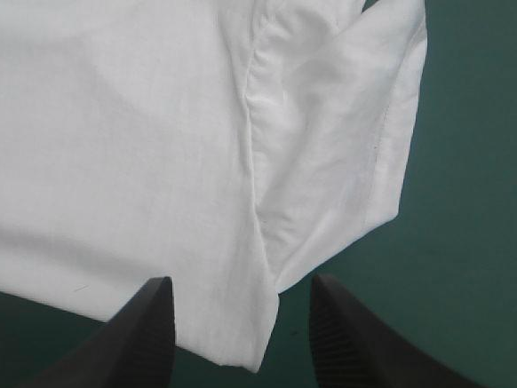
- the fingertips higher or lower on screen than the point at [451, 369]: higher
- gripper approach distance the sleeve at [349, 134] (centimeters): 16
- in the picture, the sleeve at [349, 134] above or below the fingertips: above
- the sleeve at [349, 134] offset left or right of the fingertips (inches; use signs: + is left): -3
